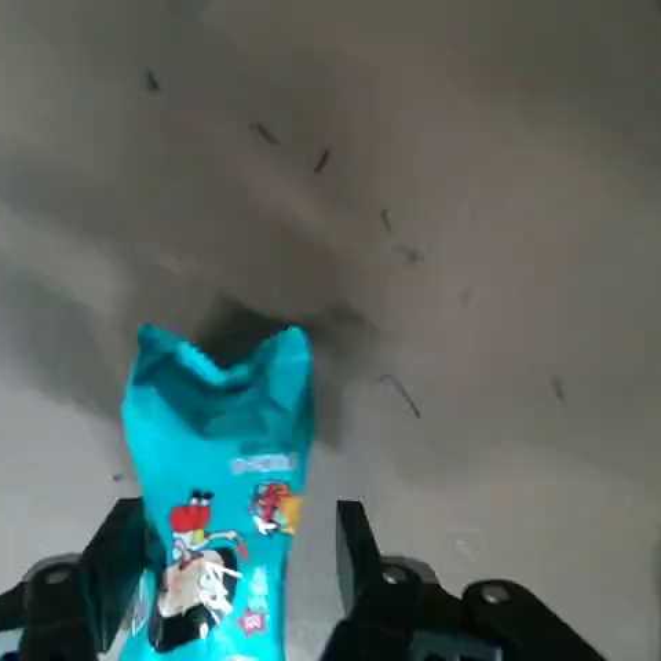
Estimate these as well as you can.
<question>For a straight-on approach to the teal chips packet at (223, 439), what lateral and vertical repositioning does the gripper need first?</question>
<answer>Left 0.3 cm, up 3.1 cm.</answer>
